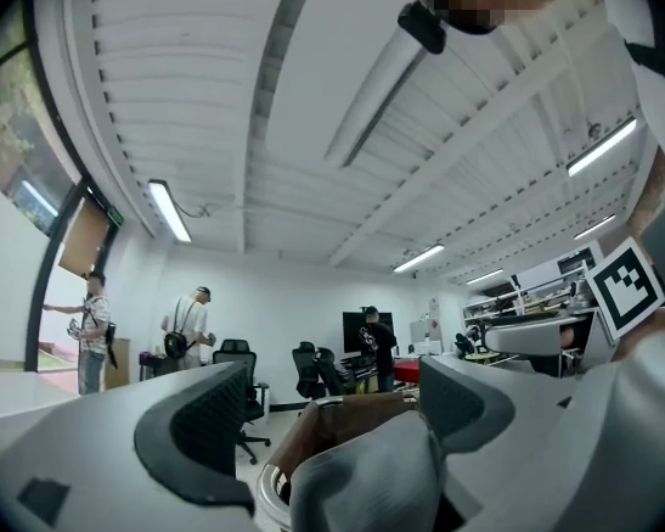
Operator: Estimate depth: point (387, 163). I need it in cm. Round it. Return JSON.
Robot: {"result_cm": 181}
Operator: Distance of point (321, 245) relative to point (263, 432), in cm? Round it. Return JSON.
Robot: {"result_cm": 314}
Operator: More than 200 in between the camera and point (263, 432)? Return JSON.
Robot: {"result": false}
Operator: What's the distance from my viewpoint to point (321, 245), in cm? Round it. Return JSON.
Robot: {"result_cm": 348}
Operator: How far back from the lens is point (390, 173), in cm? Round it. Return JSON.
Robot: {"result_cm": 194}
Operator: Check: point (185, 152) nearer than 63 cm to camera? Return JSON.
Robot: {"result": false}
